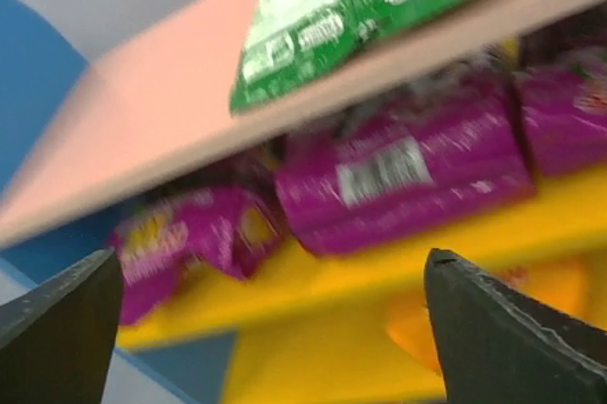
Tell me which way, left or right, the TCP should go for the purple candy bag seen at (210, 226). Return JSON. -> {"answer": "left"}
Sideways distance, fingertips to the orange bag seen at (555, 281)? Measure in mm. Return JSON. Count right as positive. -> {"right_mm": 158}
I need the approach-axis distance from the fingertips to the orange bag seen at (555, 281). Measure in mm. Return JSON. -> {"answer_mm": 93}
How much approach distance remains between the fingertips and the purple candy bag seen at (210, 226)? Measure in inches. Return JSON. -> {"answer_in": 4.9}
